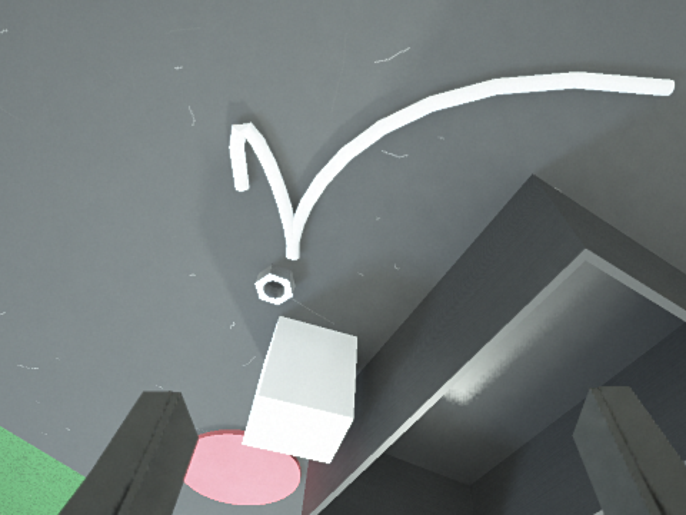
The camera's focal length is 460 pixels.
Q: How much distance separates the camera from the spot at pixel (640, 116)? Tell me briefly.
A: Close to 8.2 in.
Q: Compare the block at pixel (305, 392) with the coaster at pixel (240, 469): which one is closer to the camera? Tell me briefly.
A: Should be the block.
Q: Depth check: is the spot at pixel (56, 165) in front of the bin at pixel (540, 372) from the camera's point of view?
A: yes
Q: is the spot at pixel (222, 315) nearer to camera compared to the spot at pixel (289, 182)
A: no
Q: The nut at pixel (272, 291) — depth? Answer in a sentence.
A: It's 10.7 in away.
Q: So how far away from us is the spot at pixel (215, 351) in this picture? Tell me briefly.
A: Looks like 12.1 in.
